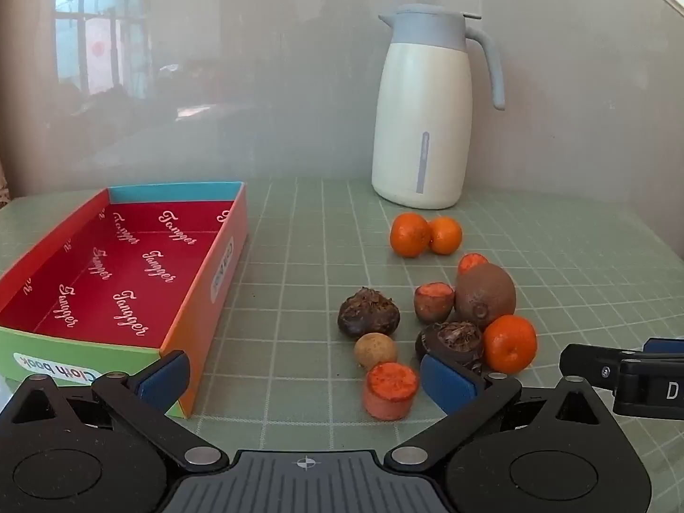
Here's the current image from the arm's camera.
Question: Imagine arms parked at each side of the frame. Which arm, right or left, would need to stretch more to reach the kiwi?
Answer: left

Question: Exchanging the kiwi with the small tan fruit at pixel (375, 349), does the kiwi travel toward the image's right or left side?
Answer: left

Question: Which way should the camera turn, left or right, for the open cardboard box at pixel (197, 320) to leave the frame before whatever is at the centre of the current view does?
Answer: right

